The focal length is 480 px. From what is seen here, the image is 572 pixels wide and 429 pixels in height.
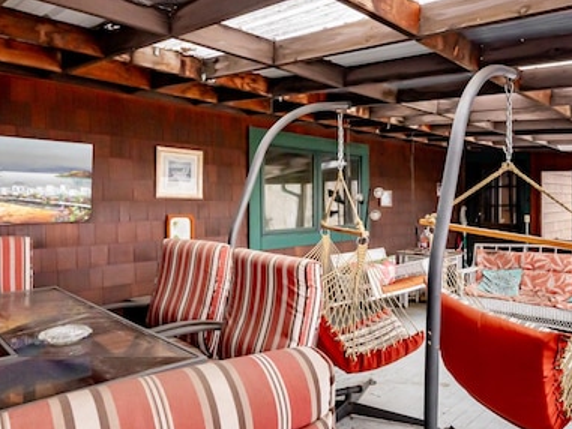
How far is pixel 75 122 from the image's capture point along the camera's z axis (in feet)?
11.9

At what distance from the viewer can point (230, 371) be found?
916 millimetres

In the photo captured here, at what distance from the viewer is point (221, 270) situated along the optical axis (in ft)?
9.21

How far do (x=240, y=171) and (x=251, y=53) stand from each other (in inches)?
80.0

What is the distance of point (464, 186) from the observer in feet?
27.2

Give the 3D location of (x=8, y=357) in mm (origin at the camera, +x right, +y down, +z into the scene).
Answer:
(-1012, 522, 1752)

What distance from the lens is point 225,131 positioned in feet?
15.2

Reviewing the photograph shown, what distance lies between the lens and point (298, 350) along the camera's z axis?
1.04 meters

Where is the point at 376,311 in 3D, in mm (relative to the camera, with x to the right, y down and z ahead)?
(622, 667, 3308)

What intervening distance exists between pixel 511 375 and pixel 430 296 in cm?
50

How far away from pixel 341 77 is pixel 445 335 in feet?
6.42

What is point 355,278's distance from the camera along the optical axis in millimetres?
3221

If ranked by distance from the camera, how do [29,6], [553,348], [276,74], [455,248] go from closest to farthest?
[553,348] → [29,6] → [276,74] → [455,248]

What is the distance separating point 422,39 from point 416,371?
281 centimetres

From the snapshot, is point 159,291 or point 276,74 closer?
point 159,291

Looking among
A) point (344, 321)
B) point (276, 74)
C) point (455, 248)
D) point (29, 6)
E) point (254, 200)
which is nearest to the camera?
point (29, 6)

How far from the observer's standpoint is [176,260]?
309cm

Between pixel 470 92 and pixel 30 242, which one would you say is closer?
pixel 470 92

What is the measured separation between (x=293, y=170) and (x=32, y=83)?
108 inches

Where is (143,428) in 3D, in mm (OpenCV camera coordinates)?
(-228, 342, 769)

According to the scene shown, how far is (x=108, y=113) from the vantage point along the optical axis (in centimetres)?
381

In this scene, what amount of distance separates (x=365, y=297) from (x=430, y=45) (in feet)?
5.35

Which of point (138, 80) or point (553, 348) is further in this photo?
point (138, 80)
